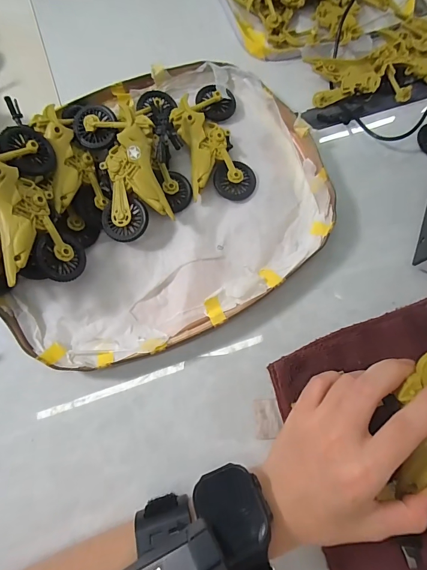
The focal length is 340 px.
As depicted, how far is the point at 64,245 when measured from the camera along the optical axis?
0.823ft

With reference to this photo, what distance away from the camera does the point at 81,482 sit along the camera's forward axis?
0.822 ft

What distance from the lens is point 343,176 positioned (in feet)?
1.069

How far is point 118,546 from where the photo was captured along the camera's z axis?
0.215 metres

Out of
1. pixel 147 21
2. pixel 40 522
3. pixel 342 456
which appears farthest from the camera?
pixel 147 21

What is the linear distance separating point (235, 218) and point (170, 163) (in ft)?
0.271

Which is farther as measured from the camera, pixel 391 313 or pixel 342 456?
pixel 391 313

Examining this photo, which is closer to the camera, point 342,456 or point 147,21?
point 342,456

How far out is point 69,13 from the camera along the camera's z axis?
1.197 feet

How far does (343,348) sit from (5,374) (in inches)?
10.71

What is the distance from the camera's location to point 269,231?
30.2cm

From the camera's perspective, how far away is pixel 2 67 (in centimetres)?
33.9

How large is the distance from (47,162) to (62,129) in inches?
1.48

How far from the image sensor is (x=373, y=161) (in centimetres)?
33.0

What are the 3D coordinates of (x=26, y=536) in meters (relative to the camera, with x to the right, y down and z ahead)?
(-0.136, 0.182, 0.243)

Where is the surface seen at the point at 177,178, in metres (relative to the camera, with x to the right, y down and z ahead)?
(-0.032, -0.096, 0.304)

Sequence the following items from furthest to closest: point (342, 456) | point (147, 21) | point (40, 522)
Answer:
point (147, 21) > point (40, 522) > point (342, 456)

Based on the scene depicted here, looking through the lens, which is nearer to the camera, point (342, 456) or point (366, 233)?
point (342, 456)

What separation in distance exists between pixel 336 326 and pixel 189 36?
350 millimetres

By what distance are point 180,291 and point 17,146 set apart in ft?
0.537

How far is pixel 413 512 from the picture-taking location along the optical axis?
0.694 ft

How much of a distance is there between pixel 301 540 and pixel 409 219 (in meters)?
0.271

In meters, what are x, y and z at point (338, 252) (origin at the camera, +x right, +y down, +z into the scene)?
(0.114, -0.029, 0.307)
